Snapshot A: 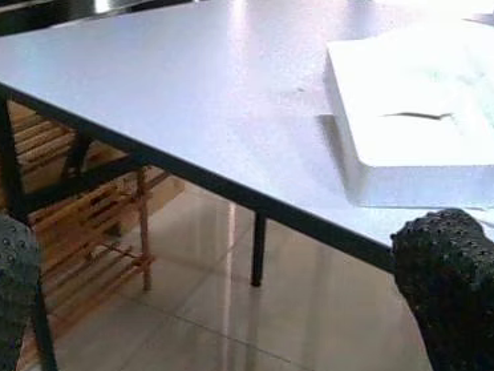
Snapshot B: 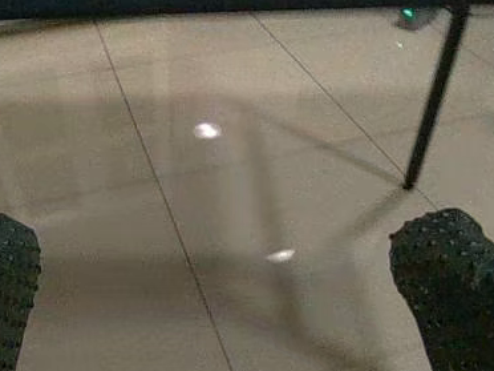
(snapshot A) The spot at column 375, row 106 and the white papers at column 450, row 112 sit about 5.6 cm from each other.
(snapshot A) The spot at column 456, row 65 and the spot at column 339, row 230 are 19.6 cm apart.
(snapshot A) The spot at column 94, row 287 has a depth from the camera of 120.3 cm.
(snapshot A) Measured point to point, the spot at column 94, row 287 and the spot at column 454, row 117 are 96.8 cm apart.
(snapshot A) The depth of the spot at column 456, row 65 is 45.1 cm.
